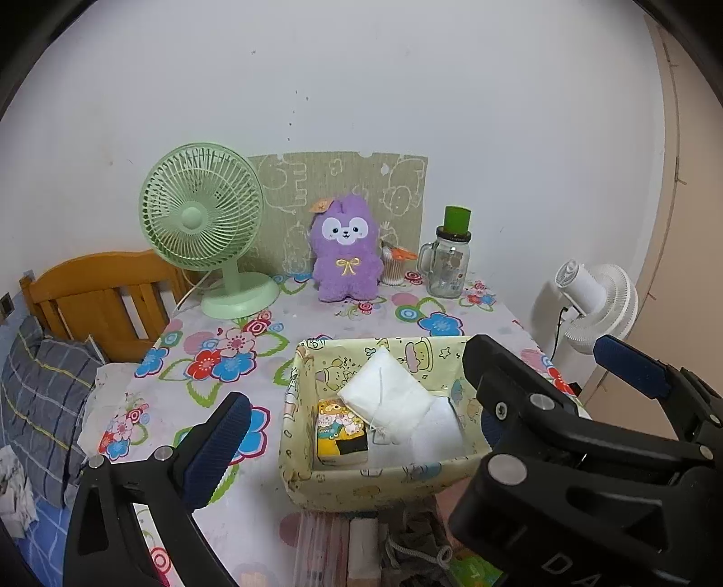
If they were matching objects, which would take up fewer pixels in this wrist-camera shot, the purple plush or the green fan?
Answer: The purple plush.
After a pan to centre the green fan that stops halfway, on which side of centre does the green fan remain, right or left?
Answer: Left.
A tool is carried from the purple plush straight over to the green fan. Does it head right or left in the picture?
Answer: Left.
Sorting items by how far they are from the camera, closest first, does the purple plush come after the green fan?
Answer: Yes.
